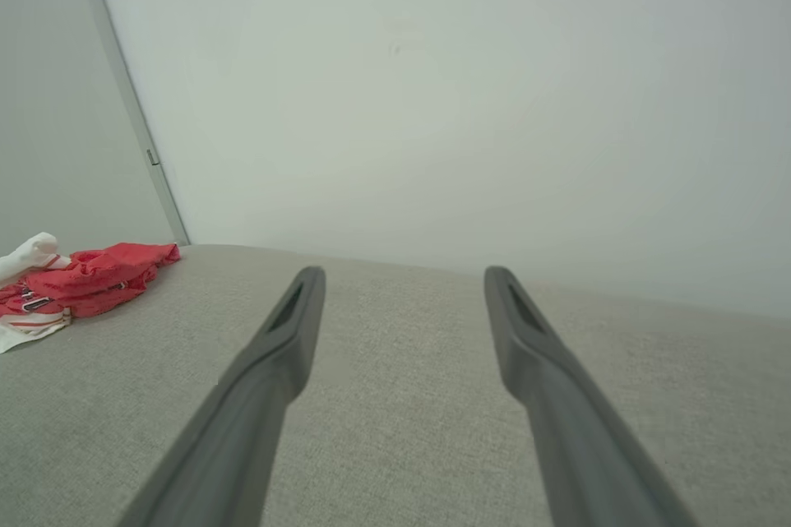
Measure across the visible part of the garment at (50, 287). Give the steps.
True size: about 9.9 cm
Opposite edges: (30, 239), (66, 324)
Size in pixels = sqrt((66 - 30)^2 + (324 - 239)^2) = 92 px
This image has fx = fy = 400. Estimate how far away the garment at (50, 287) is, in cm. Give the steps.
Depth = focal length * true size / size in pixels = 400 * 9.9 / 92 = 43.0 cm
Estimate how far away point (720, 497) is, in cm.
19.4
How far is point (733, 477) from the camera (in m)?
0.20
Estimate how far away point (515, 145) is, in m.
0.56
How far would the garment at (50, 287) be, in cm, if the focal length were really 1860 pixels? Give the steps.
Depth = focal length * true size / size in pixels = 1860 * 9.9 / 92 = 200.2 cm
